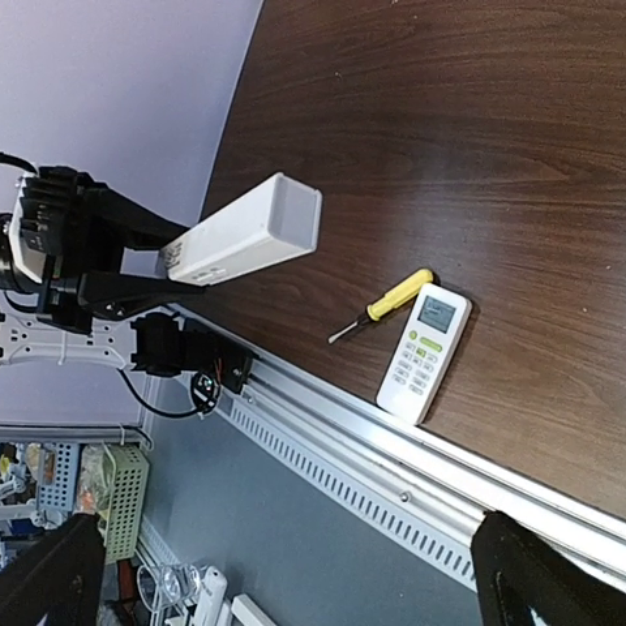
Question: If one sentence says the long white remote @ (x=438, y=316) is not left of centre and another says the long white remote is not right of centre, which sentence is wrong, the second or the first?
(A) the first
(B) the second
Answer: (B) the second

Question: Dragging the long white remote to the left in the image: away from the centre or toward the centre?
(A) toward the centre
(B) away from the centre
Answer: (A) toward the centre

